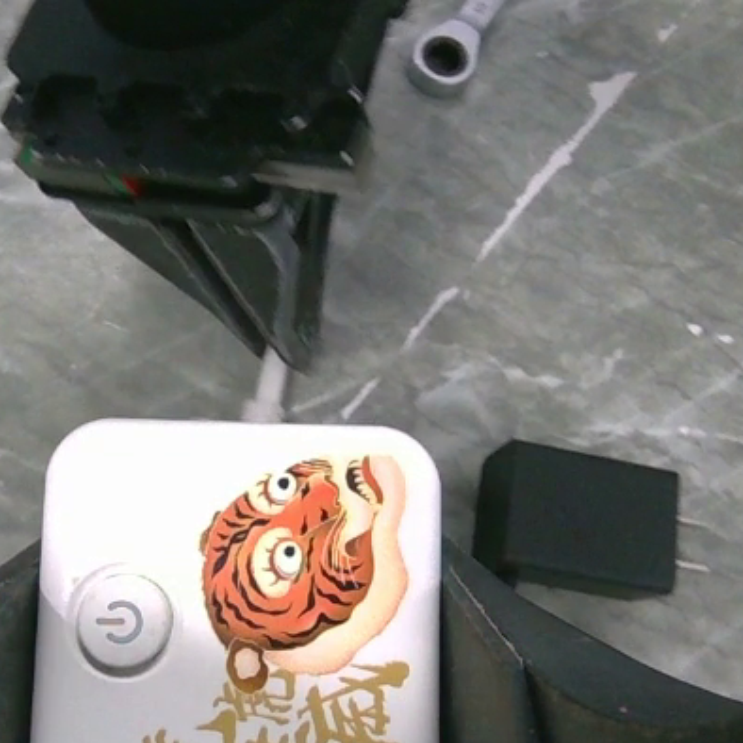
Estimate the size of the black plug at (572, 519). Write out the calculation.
Physical size: about 5.3 cm
Opposite edges: (476, 506), (676, 533)
Size in pixels = sqrt((676 - 476)^2 + (533 - 506)^2) = 202 px
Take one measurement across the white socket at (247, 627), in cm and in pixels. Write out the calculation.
Physical size: about 5.4 cm
Opposite edges: (39, 621), (438, 633)
Size in pixels = sqrt((438 - 39)^2 + (633 - 621)^2) = 399 px
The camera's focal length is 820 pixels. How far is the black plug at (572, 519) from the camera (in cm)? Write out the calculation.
Depth = focal length * physical size / size in pixels = 820 * 5.3 / 202 = 21.5 cm
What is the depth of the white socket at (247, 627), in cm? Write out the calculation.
Depth = focal length * physical size / size in pixels = 820 * 5.4 / 399 = 11.1 cm
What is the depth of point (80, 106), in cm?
16.1
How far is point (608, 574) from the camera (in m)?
0.212
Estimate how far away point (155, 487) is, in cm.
11.2
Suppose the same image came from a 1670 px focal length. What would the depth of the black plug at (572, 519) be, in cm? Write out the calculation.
Depth = focal length * physical size / size in pixels = 1670 * 5.3 / 202 = 43.8 cm
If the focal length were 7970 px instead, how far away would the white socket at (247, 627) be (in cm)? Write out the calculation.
Depth = focal length * physical size / size in pixels = 7970 * 5.4 / 399 = 107.9 cm
